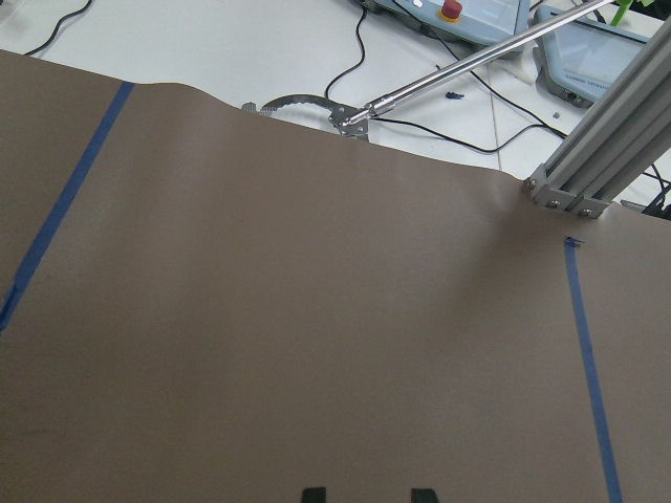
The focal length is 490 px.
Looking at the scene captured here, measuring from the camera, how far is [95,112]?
387mm

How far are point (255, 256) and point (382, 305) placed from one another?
0.098 meters

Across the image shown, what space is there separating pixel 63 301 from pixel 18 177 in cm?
10.6

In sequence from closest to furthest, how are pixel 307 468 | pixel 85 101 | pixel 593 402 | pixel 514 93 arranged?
pixel 307 468
pixel 593 402
pixel 85 101
pixel 514 93

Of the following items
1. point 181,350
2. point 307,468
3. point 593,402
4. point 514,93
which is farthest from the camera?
point 514,93

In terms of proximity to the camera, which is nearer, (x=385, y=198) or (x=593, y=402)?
(x=593, y=402)

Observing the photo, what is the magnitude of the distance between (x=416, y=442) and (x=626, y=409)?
0.551 ft

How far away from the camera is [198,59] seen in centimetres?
60.6

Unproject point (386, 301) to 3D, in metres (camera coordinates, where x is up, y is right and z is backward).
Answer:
(-0.034, 0.037, -0.356)

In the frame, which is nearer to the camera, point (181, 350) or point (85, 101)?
point (181, 350)

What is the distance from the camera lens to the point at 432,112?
25.87 inches

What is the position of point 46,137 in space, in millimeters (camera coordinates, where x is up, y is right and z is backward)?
(87, -216, -364)

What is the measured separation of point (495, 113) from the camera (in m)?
0.689

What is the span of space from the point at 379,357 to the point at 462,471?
3.38 inches

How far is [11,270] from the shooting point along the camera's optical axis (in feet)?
0.998

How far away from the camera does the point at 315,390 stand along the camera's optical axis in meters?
0.308

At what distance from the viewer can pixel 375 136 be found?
603 millimetres

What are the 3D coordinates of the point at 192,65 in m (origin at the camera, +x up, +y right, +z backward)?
(0.232, -0.176, -0.598)

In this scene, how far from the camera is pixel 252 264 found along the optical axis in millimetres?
347

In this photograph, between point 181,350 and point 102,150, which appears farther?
point 102,150

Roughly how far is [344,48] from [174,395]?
21.96 inches

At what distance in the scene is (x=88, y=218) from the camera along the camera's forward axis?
0.336 meters

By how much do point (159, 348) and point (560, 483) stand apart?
268 mm
